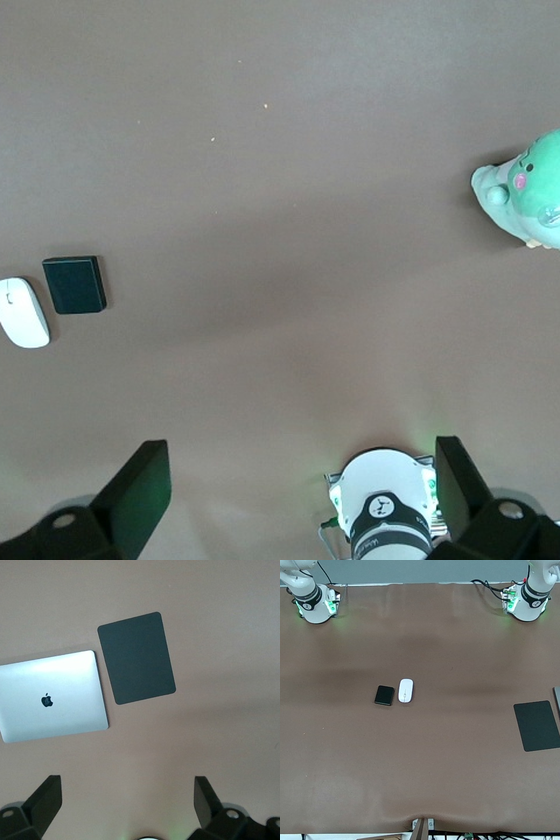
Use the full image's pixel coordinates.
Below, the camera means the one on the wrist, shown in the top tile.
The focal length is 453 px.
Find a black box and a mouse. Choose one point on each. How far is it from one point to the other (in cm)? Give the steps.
Black box: pixel (73, 286), depth ≈ 65.1 cm
Mouse: pixel (20, 311), depth ≈ 66.1 cm
Offset across the image ≈ 9.3 cm
Depth offset = 66.1 - 65.1 = 1.0 cm
Distance = √(offset across the image² + depth offset²) = √(9.3² + 1.0²) = 9.4 cm
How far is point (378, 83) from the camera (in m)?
0.575
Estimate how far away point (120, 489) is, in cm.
11.8
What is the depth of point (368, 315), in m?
0.680
